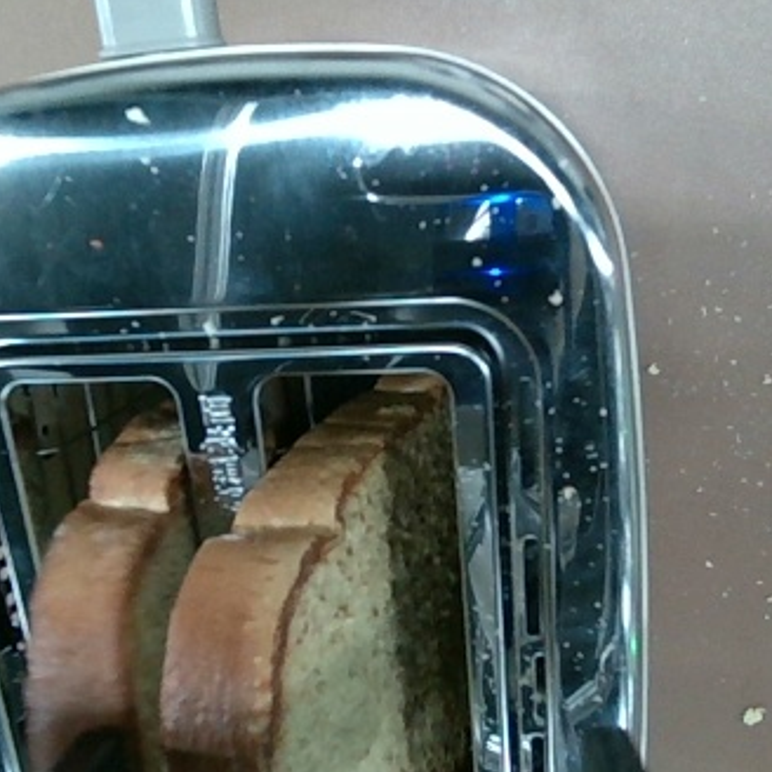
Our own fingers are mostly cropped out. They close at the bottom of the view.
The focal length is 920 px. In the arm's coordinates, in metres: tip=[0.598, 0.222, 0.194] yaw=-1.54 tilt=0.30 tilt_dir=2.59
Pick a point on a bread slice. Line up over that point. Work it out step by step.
Bread slice: at (314, 697)
Where the gripper would land: (358, 747)
Gap right in the image ≈ -0.004 m
Gap up in the image ≈ 0.017 m
Image right, in the arm's axes = (cos(yaw), sin(yaw)) = (cos(-1.54), sin(-1.54)) = (0.031, -1.000)
Image up, in the arm's axes = (-sin(yaw), cos(yaw)) = (1.000, 0.031)
Move = gap right * image right + gap up * image up = -0.004 * (0.031, -1.000) + 0.017 * (1.000, 0.031) = (0.017, 0.005) m
Goal = tip + move = (0.598, 0.222) + (0.017, 0.005) = (0.615, 0.227) m
Distance to move = sqrt(0.017^2 + 0.005^2) = 0.018 m
Lined up before moving (within 0.02 m)? 0.018 < 0.02, so yes
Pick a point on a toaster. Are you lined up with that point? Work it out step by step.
Toaster: at (198, 227)
Where the gripper would land: (358, 747)
Gap right in the image ≈ -0.028 m
Gap up in the image ≈ 0.092 m
Image right, in the arm's axes = (cos(yaw), sin(yaw)) = (cos(-1.54), sin(-1.54)) = (0.031, -1.000)
Image up, in the arm's axes = (-sin(yaw), cos(yaw)) = (1.000, 0.031)
Move = gap right * image right + gap up * image up = -0.028 * (0.031, -1.000) + 0.092 * (1.000, 0.031) = (0.091, 0.031) m
Goal = tip + move = (0.598, 0.222) + (0.091, 0.031) = (0.689, 0.253) m
Distance to move = sqrt(0.091^2 + 0.031^2) = 0.096 m
Lined up (within 0.02 m)? 0.096 >= 0.02, so no
